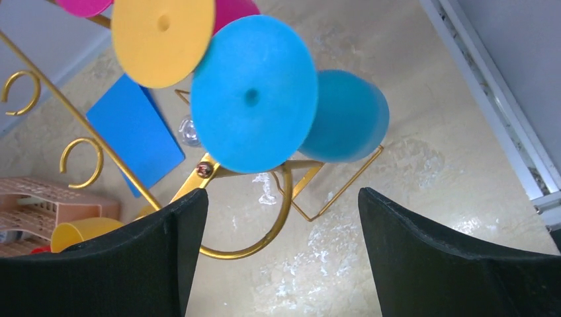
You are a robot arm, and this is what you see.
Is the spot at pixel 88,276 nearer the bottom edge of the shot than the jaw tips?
Yes.

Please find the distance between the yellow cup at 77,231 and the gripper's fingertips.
Measured at the fingertips, my distance to the yellow cup at 77,231 is 44.4 centimeters.

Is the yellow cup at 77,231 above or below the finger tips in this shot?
The yellow cup at 77,231 appears below the finger tips in the shot.

